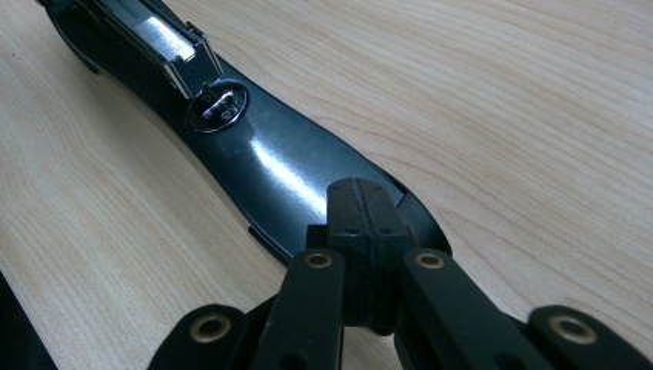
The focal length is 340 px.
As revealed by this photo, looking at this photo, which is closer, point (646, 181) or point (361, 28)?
point (646, 181)

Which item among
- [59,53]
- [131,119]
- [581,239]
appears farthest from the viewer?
[59,53]

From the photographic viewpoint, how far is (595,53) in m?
0.155

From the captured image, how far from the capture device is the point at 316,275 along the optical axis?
0.064 metres

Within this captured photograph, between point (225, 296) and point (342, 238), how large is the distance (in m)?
0.070

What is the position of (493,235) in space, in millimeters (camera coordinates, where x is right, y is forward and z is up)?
(62, 123, -19)

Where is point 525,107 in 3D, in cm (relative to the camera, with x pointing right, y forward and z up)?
(8.8, 14.6, 3.4)

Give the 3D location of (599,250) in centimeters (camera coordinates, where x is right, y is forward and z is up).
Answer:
(9.7, 11.8, -2.3)

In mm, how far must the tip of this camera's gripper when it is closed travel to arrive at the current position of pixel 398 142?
46

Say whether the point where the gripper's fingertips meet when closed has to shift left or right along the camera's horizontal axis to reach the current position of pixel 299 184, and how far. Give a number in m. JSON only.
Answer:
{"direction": "left", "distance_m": 0.019}

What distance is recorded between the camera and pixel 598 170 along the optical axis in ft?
0.428

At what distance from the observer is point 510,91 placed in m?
0.150

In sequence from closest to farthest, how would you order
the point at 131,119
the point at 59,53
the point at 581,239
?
the point at 581,239
the point at 131,119
the point at 59,53

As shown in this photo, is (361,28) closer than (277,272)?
No

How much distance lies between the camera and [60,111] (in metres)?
0.169

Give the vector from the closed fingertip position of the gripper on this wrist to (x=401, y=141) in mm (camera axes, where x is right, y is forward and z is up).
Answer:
(24, 32, 25)

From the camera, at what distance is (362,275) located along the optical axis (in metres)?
0.074

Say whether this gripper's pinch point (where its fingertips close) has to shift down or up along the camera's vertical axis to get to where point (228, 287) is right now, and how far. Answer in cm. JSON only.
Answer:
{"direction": "down", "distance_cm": 3.2}

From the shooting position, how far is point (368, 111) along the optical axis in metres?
0.152

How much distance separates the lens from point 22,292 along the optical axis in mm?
130

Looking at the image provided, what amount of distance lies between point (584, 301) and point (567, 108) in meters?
0.081

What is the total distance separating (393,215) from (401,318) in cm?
2.3

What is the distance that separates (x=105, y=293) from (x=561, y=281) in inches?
6.54

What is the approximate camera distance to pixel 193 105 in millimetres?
142

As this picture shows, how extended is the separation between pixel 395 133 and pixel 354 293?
3.49 inches

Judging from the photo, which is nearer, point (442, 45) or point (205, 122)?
point (205, 122)

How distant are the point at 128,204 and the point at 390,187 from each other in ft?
0.367
